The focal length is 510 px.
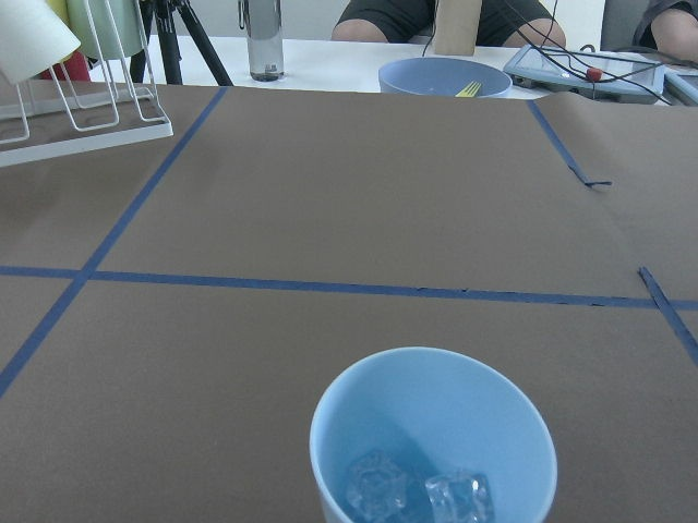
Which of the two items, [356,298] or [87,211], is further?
[87,211]

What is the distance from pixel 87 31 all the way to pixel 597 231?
1.680 feet

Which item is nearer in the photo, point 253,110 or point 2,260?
point 2,260

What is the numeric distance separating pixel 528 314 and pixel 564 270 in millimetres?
62

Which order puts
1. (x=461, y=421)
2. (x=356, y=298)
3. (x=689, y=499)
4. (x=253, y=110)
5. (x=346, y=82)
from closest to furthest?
1. (x=461, y=421)
2. (x=689, y=499)
3. (x=356, y=298)
4. (x=253, y=110)
5. (x=346, y=82)

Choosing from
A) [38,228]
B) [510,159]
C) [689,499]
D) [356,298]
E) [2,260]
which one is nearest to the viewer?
[689,499]

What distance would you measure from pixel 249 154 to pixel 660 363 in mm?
399

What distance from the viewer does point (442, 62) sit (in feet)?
2.708

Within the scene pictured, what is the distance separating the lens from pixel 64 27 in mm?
466

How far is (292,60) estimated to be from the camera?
3.665 ft

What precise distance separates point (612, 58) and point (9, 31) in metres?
1.107

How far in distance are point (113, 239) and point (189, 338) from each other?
134 millimetres

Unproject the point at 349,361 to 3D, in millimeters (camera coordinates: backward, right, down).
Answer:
(-300, 0, 57)

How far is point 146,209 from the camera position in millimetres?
428

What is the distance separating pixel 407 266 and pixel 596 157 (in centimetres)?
28.9

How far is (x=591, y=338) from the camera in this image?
32.0 centimetres

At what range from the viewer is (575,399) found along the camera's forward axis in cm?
28.1

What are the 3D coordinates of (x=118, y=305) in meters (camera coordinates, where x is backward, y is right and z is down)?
(-0.334, -0.152, 0.027)

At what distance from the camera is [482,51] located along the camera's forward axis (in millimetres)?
1201

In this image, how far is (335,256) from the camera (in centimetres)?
38.3

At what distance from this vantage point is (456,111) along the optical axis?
626mm

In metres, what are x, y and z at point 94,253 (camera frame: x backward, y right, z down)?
(-0.377, -0.190, -0.008)

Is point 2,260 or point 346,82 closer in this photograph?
point 2,260
